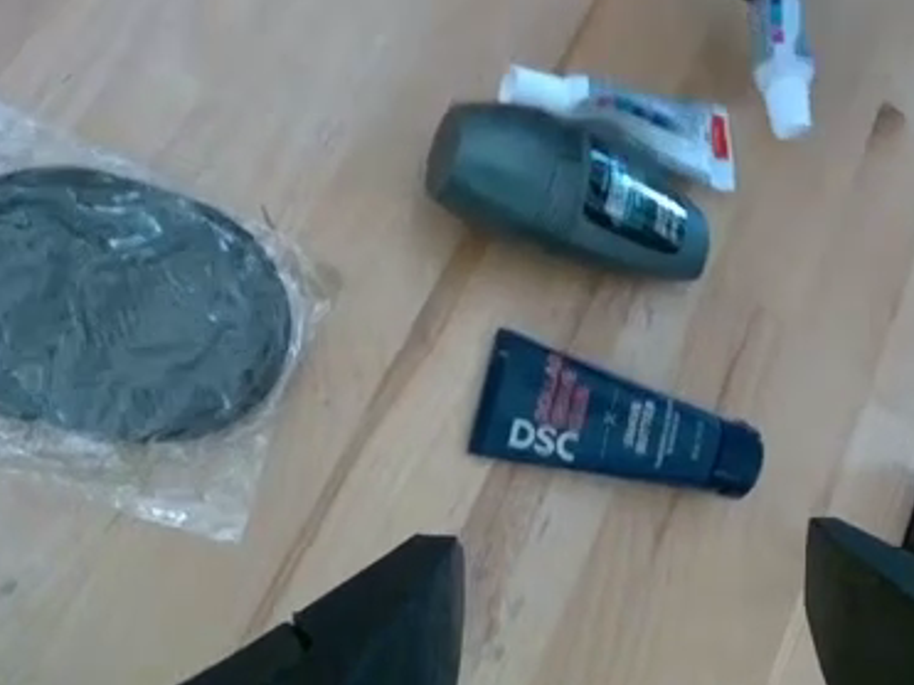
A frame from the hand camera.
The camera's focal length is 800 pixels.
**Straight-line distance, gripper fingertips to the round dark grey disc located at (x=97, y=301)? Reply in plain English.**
The gap is 19.1 cm.

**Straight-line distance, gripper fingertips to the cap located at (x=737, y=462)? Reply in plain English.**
The gap is 18.8 cm.

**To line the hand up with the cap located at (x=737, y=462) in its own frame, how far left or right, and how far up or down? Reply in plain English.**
Move the gripper 5.5 cm to the right and 6.2 cm down.

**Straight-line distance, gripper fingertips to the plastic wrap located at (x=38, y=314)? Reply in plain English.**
The gap is 19.7 cm.

